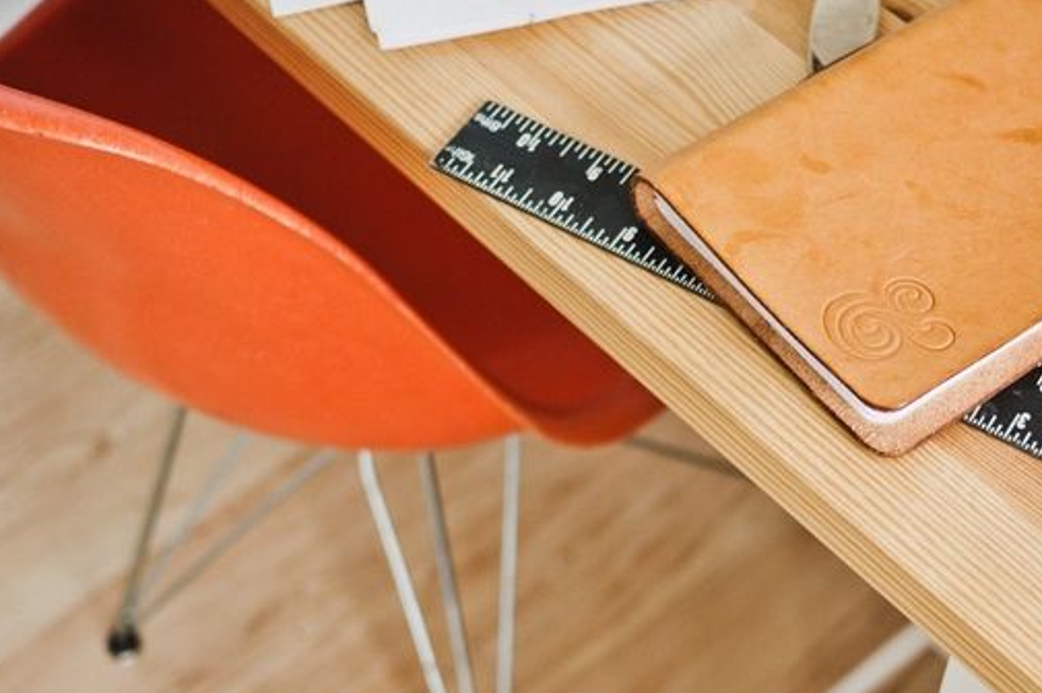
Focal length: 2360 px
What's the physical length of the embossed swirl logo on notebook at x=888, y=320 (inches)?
I'd put the embossed swirl logo on notebook at x=888, y=320 at 1.7 in.
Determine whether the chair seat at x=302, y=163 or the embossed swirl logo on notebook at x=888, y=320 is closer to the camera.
The embossed swirl logo on notebook is nearer the lens.
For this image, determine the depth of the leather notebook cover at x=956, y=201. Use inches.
It's about 33.3 in away.
